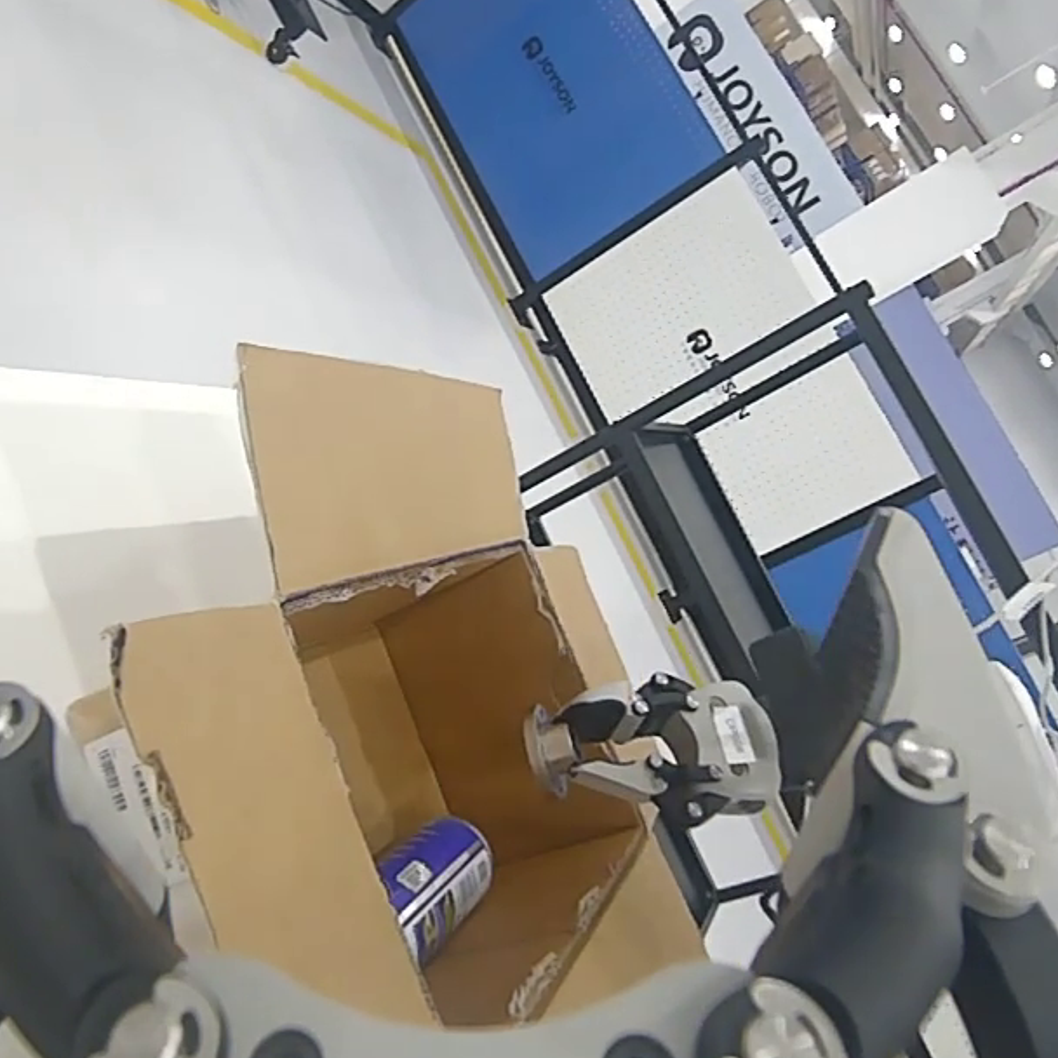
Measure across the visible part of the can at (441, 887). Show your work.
Physical size: about 5.9 cm
Edges: (409, 839), (462, 919)
Size in the image = sqrt((462 - 409)^2 + (919 - 839)^2) = 96 px
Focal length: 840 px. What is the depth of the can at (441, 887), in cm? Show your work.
Depth = focal length * physical size / size in the image = 840 * 5.9 / 96 = 51.6 cm
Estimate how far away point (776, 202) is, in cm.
310.0
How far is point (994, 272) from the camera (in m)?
5.022
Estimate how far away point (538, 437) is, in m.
3.093
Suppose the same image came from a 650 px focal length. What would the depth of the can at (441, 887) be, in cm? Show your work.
Depth = focal length * physical size / size in the image = 650 * 5.9 / 96 = 39.9 cm
